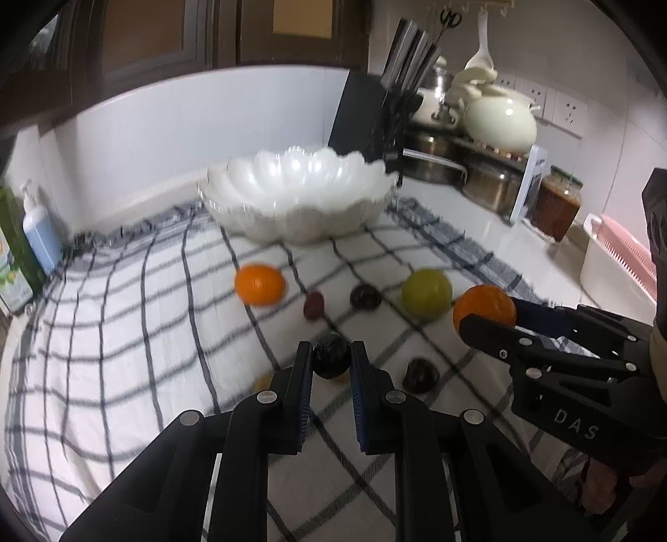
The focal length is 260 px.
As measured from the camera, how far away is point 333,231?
0.289 m

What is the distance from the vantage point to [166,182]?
37.8 centimetres

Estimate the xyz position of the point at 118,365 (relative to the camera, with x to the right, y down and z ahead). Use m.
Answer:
(-0.200, 0.077, 0.171)

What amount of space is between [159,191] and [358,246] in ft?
1.216

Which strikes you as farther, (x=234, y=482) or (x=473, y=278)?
(x=473, y=278)

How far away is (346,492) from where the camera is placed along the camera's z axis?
121 mm

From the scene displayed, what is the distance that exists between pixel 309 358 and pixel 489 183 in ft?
1.656

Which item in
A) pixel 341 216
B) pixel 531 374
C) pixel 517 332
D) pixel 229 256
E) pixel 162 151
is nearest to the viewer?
pixel 531 374

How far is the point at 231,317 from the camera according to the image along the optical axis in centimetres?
22.5

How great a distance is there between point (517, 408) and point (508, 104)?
48.4 centimetres

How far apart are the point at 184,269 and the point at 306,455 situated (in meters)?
0.247

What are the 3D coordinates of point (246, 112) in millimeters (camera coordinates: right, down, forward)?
(-161, -327, 393)

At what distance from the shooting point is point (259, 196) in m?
0.407

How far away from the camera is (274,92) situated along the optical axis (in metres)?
0.394

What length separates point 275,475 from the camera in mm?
127

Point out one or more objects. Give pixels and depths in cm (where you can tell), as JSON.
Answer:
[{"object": "small dark fruit", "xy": [332, 362], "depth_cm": 11.8}, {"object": "checked cloth", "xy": [125, 355], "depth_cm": 18.0}, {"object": "pink strainer", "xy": [625, 254]}]

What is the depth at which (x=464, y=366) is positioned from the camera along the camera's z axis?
0.190 metres

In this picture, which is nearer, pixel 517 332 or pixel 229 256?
pixel 517 332
